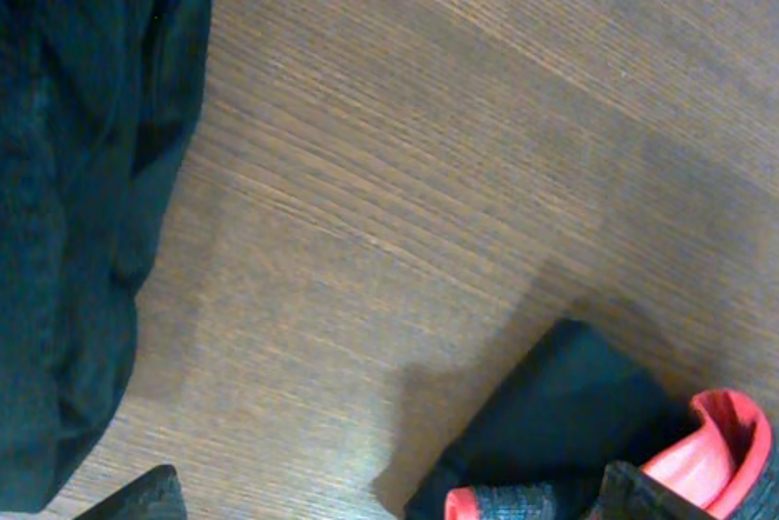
**Question:** which way in the cam pic up or down so the jaws face the dark garment near x=34, y=97
**Answer:** Up.

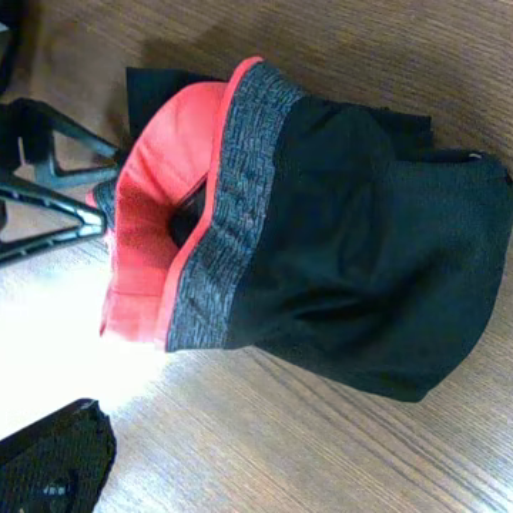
**Question:** which way in the cam pic up or down so the jaws face the speckled grey waistband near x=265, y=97
**Answer:** Up.

